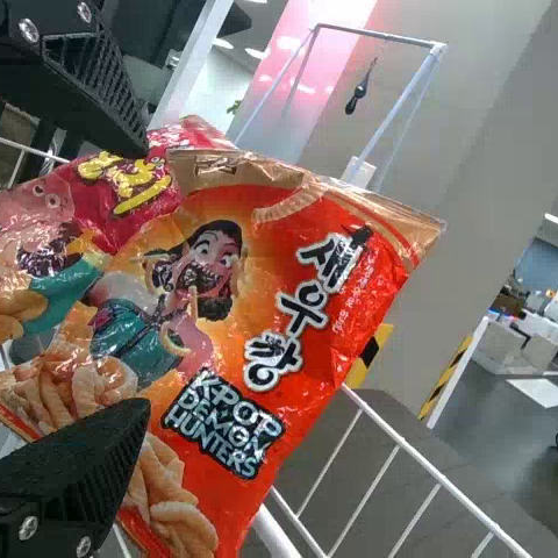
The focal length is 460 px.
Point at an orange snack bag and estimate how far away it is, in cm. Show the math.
Location: (236, 310)
Edge pixels: (105, 268), (323, 406)
Size in the image = sqrt((323 - 105)^2 + (406 - 268)^2) = 258 px
Real size: about 13.9 cm
Depth = focal length * real size / size in the image = 460 * 13.9 / 258 = 24.8 cm
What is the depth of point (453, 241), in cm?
149.9
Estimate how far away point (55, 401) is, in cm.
21.8
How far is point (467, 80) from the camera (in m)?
1.382
